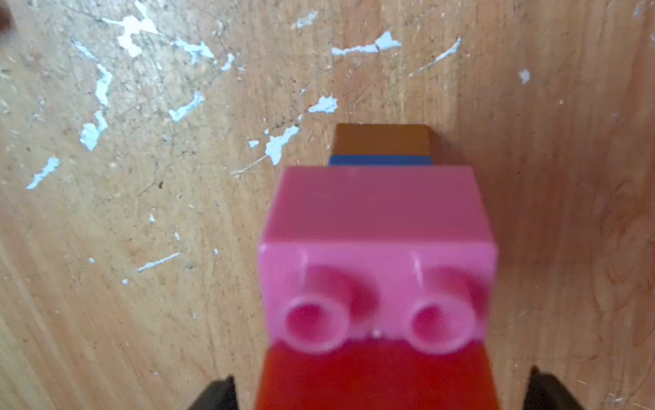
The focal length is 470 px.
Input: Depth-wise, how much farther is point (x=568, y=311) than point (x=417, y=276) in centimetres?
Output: 13.0 cm.
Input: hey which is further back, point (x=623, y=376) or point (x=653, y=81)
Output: Point (x=623, y=376).
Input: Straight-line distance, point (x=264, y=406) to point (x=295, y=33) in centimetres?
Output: 11.0 cm.
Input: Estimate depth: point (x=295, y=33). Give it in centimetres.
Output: 14.8 cm.
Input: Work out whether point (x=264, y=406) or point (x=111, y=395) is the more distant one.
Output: Point (x=111, y=395).
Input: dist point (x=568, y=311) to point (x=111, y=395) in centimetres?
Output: 21.7 cm.
